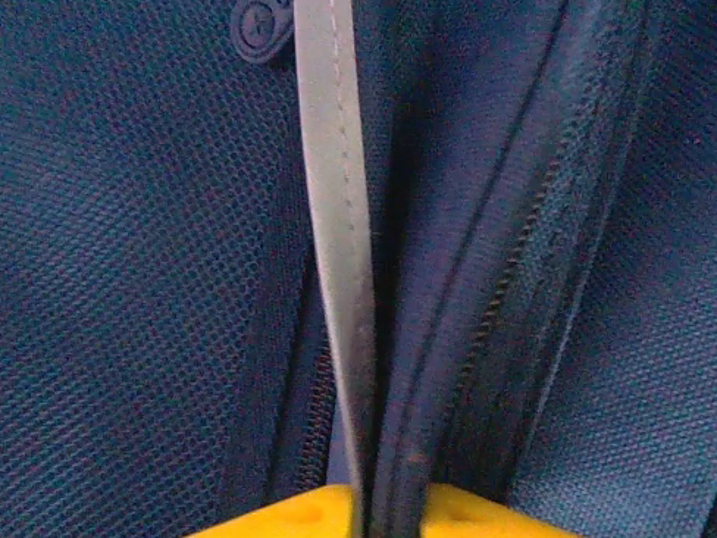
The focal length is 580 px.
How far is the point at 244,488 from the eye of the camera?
11.0 centimetres

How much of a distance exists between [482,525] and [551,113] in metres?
0.054

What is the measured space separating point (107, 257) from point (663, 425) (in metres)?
0.110

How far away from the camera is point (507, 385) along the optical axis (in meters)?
0.085

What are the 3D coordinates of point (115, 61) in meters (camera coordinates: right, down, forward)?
(-0.052, -0.044, 0.127)

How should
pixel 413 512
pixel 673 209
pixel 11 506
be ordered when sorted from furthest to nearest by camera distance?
pixel 11 506
pixel 673 209
pixel 413 512

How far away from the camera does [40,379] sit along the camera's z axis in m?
0.121

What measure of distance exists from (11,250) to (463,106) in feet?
0.329

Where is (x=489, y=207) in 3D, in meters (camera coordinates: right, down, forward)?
(0.017, -0.008, 0.074)

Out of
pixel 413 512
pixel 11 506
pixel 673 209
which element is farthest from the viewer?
pixel 11 506

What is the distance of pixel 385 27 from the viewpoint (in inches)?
3.68

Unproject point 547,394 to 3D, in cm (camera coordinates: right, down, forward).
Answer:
(3.0, 2.0, 9.0)

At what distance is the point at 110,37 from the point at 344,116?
0.071 metres

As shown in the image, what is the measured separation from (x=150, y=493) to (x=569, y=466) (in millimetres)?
80

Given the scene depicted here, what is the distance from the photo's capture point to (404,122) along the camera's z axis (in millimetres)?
97

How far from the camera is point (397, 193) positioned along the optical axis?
0.310 ft

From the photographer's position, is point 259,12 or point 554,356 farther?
point 259,12

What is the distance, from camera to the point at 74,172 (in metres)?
0.125

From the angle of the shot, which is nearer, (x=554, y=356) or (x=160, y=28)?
(x=554, y=356)

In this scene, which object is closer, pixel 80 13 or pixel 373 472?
pixel 373 472

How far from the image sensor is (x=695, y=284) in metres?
0.095

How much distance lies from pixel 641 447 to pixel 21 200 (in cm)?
13.2

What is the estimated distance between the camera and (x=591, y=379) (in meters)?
0.094
